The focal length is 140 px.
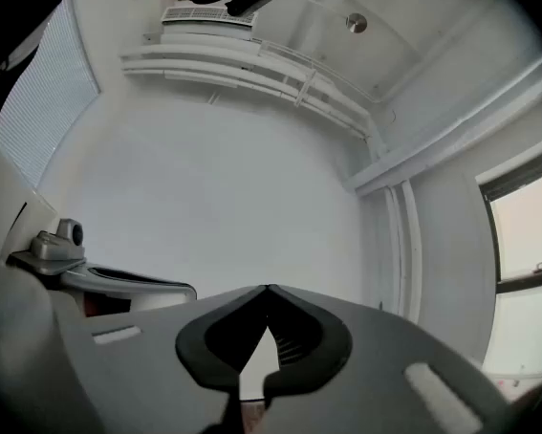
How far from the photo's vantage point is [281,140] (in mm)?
1389

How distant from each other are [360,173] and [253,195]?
3.527 feet

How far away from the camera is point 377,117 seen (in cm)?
142.8

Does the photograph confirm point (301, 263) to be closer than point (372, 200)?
Yes

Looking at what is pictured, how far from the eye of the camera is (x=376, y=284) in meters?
1.328

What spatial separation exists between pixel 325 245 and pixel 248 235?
68.7cm

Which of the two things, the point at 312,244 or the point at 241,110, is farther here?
the point at 241,110

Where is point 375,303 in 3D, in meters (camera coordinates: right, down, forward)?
(1.159, 0.958, 1.264)

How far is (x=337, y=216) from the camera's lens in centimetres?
136.0

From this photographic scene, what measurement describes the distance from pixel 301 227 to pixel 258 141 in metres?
0.911

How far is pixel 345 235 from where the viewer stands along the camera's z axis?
52.55 inches

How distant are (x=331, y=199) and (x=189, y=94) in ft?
6.432

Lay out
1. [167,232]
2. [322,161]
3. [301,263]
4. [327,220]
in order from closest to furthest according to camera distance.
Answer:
[167,232] → [301,263] → [327,220] → [322,161]

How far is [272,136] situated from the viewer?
1368mm

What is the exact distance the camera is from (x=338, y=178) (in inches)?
59.67

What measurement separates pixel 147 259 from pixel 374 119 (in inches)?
110.16

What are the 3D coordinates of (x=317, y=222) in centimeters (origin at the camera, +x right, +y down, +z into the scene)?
(42.0, 4.7, 126.2)

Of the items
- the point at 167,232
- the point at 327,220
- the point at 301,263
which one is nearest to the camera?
the point at 167,232

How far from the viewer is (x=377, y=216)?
5.006ft

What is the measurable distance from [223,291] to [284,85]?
188.2 cm

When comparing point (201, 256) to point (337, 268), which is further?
point (337, 268)

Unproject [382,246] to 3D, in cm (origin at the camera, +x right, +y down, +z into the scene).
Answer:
(126.1, 32.9, 138.6)

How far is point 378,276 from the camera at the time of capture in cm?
135.3
